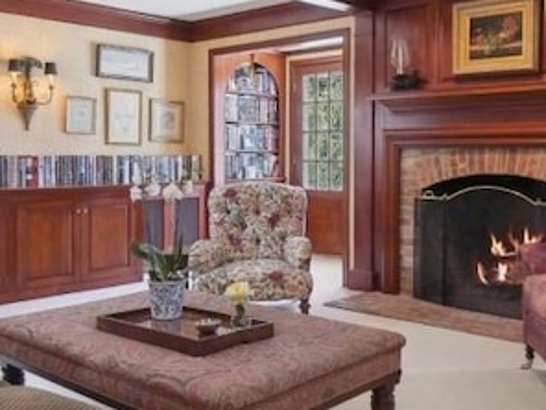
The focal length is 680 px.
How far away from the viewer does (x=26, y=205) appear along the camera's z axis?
5.27 meters

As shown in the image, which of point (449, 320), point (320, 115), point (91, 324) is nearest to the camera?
point (91, 324)

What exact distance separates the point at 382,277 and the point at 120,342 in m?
3.15

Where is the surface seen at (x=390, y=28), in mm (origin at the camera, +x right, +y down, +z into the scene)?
(926, -1393, 5178)

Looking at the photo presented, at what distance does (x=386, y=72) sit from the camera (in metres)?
5.24

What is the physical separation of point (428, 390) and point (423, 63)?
263 centimetres

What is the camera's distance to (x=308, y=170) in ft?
25.2

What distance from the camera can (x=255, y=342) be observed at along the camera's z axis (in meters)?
2.52

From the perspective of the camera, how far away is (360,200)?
18.0 ft

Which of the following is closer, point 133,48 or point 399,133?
point 399,133

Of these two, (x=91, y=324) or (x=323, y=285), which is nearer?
(x=91, y=324)

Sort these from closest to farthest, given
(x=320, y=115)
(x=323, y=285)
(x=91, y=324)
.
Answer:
(x=91, y=324) < (x=323, y=285) < (x=320, y=115)

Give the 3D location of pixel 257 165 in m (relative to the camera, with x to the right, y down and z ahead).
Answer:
(-0.17, -0.46, 7.61)

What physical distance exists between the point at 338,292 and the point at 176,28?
3123 mm

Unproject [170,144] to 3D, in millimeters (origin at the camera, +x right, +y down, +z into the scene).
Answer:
(-1008, -610, 6823)

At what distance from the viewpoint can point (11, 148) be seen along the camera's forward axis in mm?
5697

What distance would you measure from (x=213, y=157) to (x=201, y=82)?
0.77 m

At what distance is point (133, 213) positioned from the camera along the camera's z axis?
233 inches

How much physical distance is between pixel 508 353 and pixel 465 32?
223 centimetres

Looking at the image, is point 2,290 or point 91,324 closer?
point 91,324

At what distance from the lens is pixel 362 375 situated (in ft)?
8.09

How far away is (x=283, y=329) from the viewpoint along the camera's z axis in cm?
268

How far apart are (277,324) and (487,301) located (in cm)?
248
